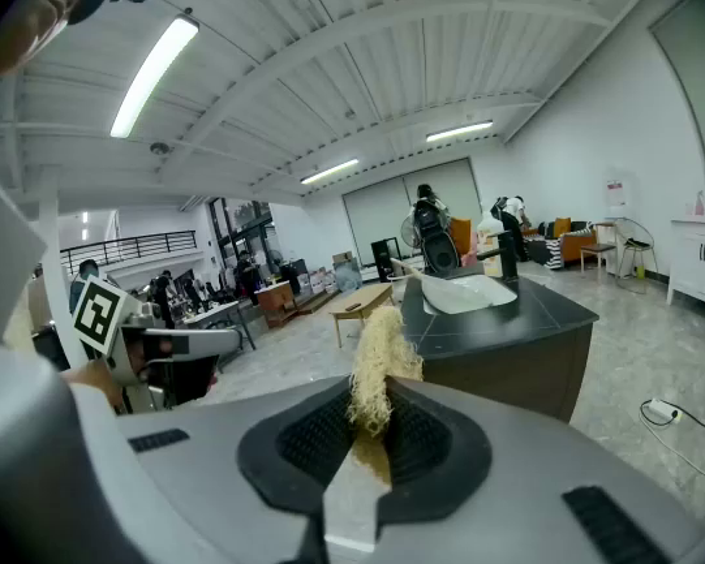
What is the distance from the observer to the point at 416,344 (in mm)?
425

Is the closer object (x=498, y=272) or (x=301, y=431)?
(x=301, y=431)

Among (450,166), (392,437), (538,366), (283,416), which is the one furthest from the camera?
(450,166)

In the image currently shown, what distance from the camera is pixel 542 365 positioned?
27.1cm

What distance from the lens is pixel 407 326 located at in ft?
1.759

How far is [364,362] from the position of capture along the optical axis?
10.1 centimetres

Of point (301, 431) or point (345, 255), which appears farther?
point (345, 255)

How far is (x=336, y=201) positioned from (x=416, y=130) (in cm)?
273.4

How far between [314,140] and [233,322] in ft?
10.814

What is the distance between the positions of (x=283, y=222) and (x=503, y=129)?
6228 millimetres

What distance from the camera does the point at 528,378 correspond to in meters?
0.287

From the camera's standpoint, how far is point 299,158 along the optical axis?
10.894ft

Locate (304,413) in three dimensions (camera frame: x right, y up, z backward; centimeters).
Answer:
(-1.9, -5.1, -6.7)

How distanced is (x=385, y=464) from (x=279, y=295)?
392.2cm

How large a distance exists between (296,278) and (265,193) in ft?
7.436

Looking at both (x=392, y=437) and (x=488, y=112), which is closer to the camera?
(x=392, y=437)

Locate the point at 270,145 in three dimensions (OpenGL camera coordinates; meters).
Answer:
(-1.316, 2.117, -2.621)

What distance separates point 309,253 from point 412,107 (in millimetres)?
4342

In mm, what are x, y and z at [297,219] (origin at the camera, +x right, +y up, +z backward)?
(-1608, 1812, -5537)

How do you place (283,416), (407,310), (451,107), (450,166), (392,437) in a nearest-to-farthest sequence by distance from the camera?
(283,416)
(392,437)
(407,310)
(451,107)
(450,166)

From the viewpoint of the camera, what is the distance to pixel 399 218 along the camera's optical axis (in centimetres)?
485.7

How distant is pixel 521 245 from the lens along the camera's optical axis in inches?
120.47

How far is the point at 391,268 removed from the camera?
4721 mm
